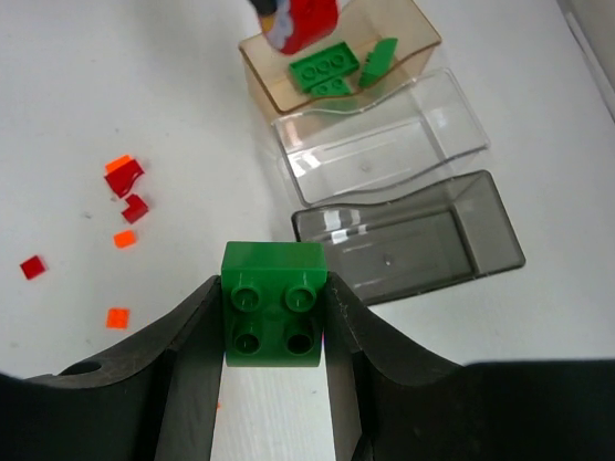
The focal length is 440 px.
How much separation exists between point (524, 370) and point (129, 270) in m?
0.377

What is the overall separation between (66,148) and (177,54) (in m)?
0.143

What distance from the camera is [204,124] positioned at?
0.414 m

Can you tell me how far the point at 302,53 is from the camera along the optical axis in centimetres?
43.6

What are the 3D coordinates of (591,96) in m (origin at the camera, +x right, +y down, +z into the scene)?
(0.287, -0.136, 0.448)

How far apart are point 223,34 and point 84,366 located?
1.432 ft

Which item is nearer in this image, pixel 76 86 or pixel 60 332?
pixel 60 332

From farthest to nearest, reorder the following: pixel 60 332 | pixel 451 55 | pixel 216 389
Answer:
1. pixel 451 55
2. pixel 60 332
3. pixel 216 389

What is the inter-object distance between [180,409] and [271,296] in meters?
0.054

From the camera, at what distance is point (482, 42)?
46.0 cm

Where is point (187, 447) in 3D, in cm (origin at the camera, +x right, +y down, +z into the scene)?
(-2.4, 4.4, 8.7)

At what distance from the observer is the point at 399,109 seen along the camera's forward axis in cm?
43.1

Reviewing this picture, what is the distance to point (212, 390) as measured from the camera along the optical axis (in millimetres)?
115

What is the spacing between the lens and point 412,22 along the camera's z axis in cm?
39.9

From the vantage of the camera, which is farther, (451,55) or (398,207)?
(451,55)

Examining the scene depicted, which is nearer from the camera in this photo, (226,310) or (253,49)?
(226,310)

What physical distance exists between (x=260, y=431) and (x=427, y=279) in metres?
0.187

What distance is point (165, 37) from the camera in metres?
0.440

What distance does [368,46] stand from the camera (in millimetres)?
450

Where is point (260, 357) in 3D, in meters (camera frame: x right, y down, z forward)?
(-0.015, 0.041, 0.142)

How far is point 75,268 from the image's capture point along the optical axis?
1.206 ft

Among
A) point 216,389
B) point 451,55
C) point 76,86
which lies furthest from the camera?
point 451,55

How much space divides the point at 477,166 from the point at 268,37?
246 millimetres
